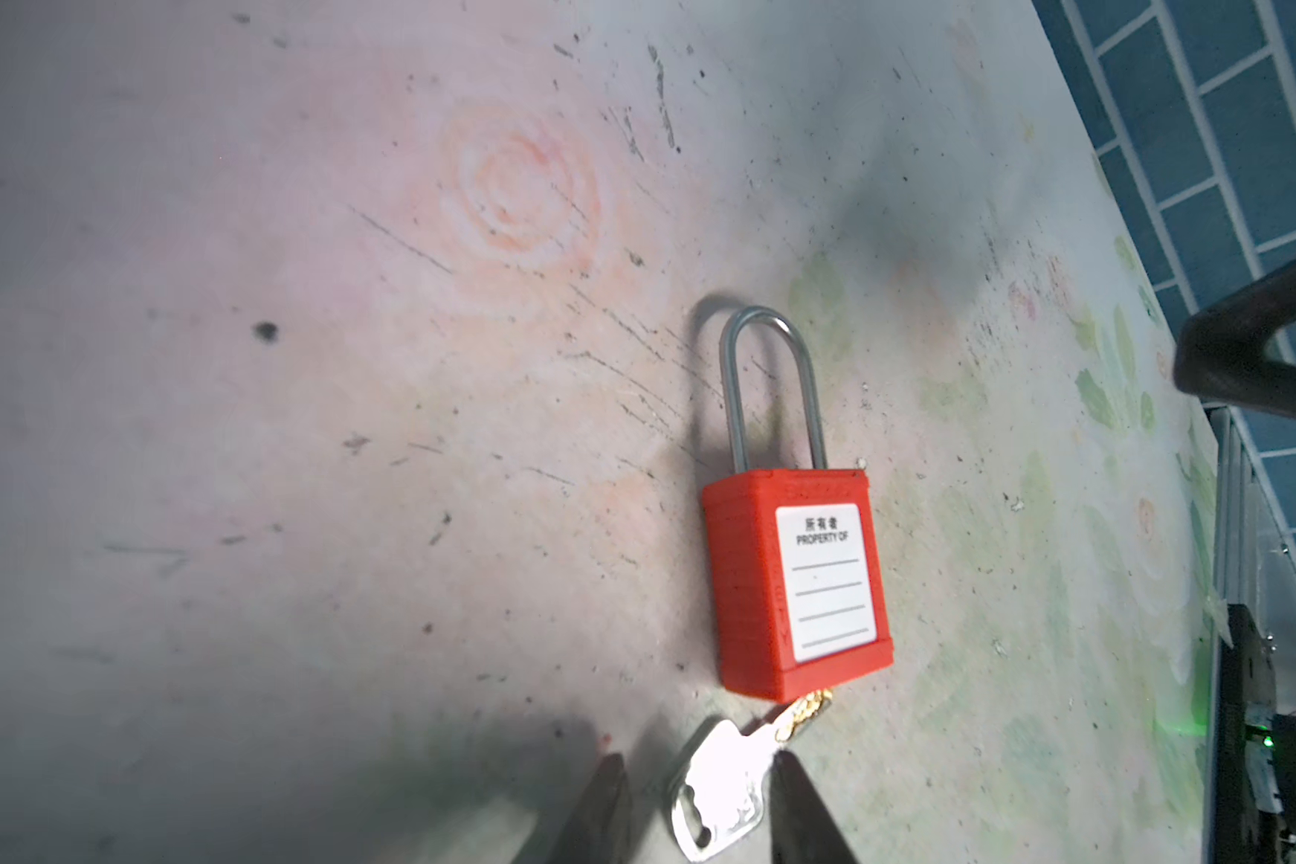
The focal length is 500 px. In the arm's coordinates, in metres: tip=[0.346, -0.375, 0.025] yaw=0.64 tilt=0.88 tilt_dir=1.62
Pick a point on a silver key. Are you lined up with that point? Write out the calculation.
Silver key: pixel (727, 795)
Going straight down, the gripper lands at: (656, 761)
Gap right in the picture ≈ 0.018 m
Gap up in the picture ≈ -0.009 m
Picture right, in the arm's axes = (cos(yaw), sin(yaw)) = (cos(0.64), sin(0.64)) = (0.802, 0.597)
Picture up, in the arm's axes = (-sin(yaw), cos(yaw)) = (-0.597, 0.802)
Move = gap right × picture right + gap up × picture up = 0.018 × (0.802, 0.597) + (-0.009) × (-0.597, 0.802) = (0.020, 0.004) m
Goal = tip + move = (0.346, -0.375) + (0.020, 0.004) = (0.366, -0.371) m
Distance to move = √(0.020² + 0.004²) = 0.02040 m
Lined up (within 0.02 m)? 0.02040 ≥ 0.02, so no
